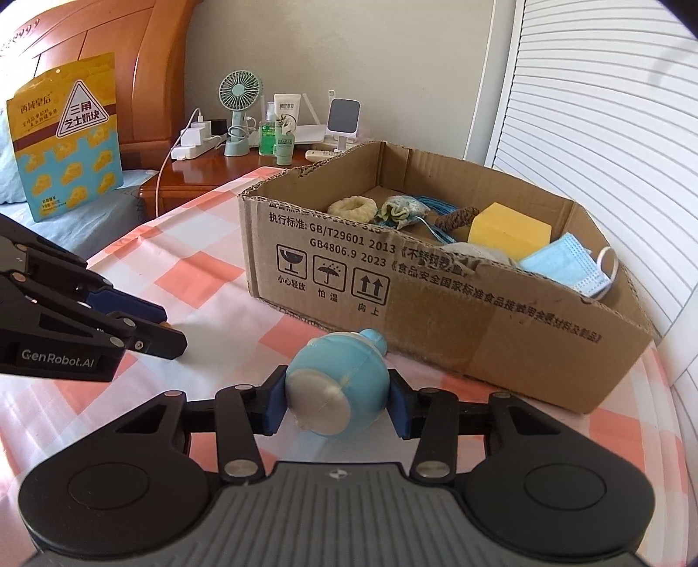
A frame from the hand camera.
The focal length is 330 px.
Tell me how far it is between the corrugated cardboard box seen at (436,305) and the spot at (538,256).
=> 3.8 in
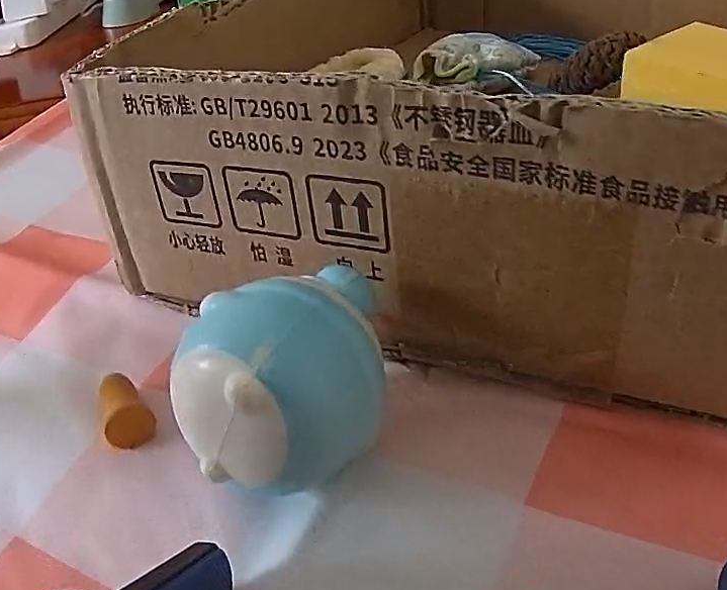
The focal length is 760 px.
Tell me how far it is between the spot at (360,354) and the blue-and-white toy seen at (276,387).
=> 0.7 in
